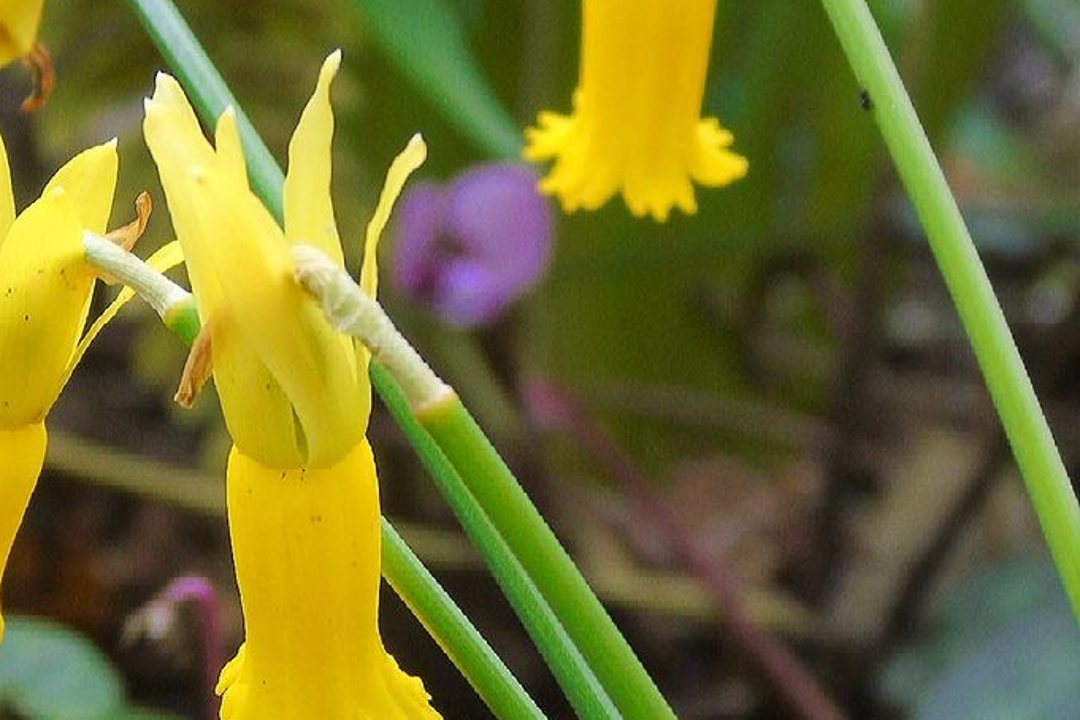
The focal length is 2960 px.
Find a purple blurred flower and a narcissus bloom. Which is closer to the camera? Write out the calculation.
Purple blurred flower: pixel (471, 241), depth: about 31.7 cm
Narcissus bloom: pixel (292, 459), depth: about 17.6 cm
Compare the depths: 17.6 < 31.7
Closer to the camera: narcissus bloom
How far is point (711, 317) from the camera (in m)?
0.430
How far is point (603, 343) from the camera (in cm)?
42.0
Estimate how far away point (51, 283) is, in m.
0.182
